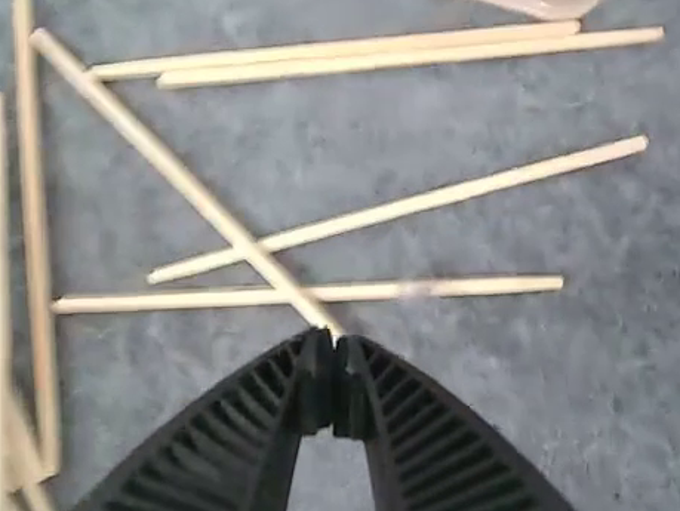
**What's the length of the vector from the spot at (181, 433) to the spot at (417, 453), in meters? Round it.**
0.03 m or so.

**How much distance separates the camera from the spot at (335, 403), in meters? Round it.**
0.13 m, roughly.

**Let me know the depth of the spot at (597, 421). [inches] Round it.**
Around 9 in.

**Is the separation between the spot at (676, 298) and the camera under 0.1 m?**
no

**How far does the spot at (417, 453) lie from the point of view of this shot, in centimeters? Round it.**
The depth is 10 cm.

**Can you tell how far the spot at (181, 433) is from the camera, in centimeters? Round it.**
Maybe 10 cm.

